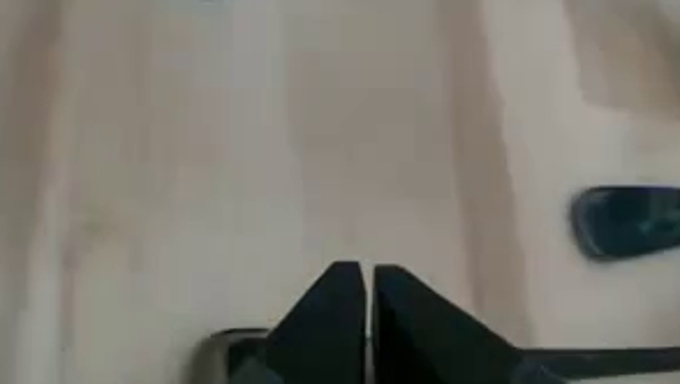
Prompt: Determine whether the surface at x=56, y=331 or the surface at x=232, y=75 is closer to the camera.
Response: the surface at x=56, y=331

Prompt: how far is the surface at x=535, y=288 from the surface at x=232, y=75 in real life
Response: around 8.5cm

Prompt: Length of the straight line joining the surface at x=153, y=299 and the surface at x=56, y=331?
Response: around 1.8cm

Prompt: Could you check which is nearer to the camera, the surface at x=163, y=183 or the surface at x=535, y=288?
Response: the surface at x=163, y=183

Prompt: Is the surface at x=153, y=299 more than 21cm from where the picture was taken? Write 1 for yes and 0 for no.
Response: 0

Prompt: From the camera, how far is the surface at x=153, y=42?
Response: around 15.6cm

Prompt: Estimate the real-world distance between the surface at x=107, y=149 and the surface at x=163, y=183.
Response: around 1.3cm

